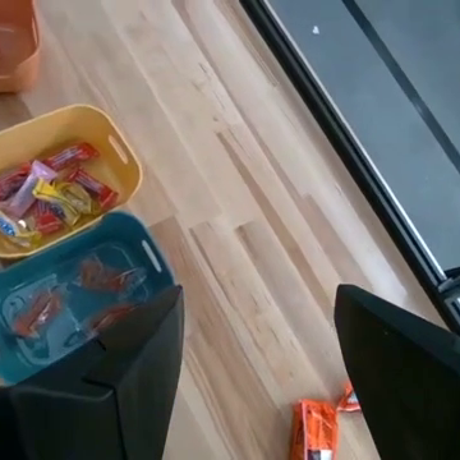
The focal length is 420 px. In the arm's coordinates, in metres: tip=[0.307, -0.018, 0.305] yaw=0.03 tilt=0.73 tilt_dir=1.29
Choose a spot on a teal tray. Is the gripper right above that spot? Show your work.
Teal tray: at (65, 307)
Where the gripper would land: (148, 354)
Error right in the image ≈ -0.081 m
Error up in the image ≈ 0.041 m
Image right, in the arm's axes = (cos(yaw), sin(yaw)) = (cos(0.03), sin(0.03)) = (1.000, 0.030)
Image up, in the arm's axes = (-sin(yaw), cos(yaw)) = (-0.030, 1.000)
Move = error right × image right + error up × image up = -0.081 × (1.000, 0.030) + 0.041 × (-0.030, 1.000) = (-0.082, 0.039) m
Goal = tip + move = (0.307, -0.018) + (-0.082, 0.039) = (0.225, 0.021) m
Distance to move = √((-0.082)² + 0.039²) = 0.091 m
Lined up (within 0.02 m)? 0.091 ≥ 0.02, so no
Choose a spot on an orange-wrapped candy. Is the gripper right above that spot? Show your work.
Orange-wrapped candy: at (316, 431)
Where the gripper would land: (148, 354)
Error right in the image ≈ 0.169 m
Error up in the image ≈ -0.073 m
Image right, in the arm's axes = (cos(yaw), sin(yaw)) = (cos(0.03), sin(0.03)) = (1.000, 0.030)
Image up, in the arm's axes = (-sin(yaw), cos(yaw)) = (-0.030, 1.000)
Move = error right × image right + error up × image up = 0.169 × (1.000, 0.030) + (-0.073) × (-0.030, 1.000) = (0.171, -0.068) m
Goal = tip + move = (0.307, -0.018) + (0.171, -0.068) = (0.478, -0.086) m
Distance to move = √(0.171² + (-0.068)²) = 0.184 m
Lined up (within 0.02 m)? 0.184 ≥ 0.02, so no
